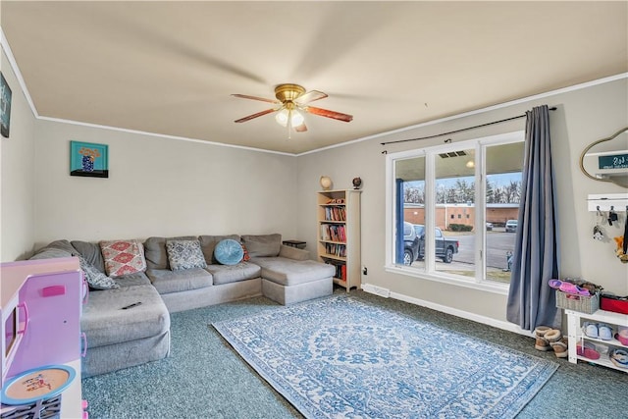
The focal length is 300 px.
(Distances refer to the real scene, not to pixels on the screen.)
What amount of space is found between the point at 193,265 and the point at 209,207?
1.10 meters

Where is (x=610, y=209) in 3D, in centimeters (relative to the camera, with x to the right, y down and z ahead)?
(246, 0, 248)

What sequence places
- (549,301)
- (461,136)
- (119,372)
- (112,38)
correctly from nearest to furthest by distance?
(112,38) → (119,372) → (549,301) → (461,136)

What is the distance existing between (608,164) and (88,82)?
446cm

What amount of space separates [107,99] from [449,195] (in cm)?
399

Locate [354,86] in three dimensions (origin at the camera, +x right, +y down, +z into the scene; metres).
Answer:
(0.37, -1.11, 2.70)

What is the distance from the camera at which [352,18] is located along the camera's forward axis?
1728 millimetres

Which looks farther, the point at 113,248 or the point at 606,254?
the point at 113,248

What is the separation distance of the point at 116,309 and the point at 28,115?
93.0 inches

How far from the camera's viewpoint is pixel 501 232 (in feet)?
10.9

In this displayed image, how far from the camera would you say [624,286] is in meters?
2.49

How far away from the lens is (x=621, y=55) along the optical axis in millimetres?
2156

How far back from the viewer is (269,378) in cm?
228

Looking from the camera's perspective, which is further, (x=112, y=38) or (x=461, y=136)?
(x=461, y=136)

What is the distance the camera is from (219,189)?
504cm

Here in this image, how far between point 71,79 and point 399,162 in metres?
3.80

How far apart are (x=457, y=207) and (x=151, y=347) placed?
355cm

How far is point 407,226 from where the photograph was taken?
4.30 meters

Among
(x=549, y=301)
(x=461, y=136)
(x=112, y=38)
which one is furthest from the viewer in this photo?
(x=461, y=136)

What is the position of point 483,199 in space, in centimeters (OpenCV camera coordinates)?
(192, -11, 340)

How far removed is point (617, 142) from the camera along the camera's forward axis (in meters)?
2.50

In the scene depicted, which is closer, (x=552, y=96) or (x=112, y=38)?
(x=112, y=38)

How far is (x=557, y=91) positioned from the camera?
2.78 m
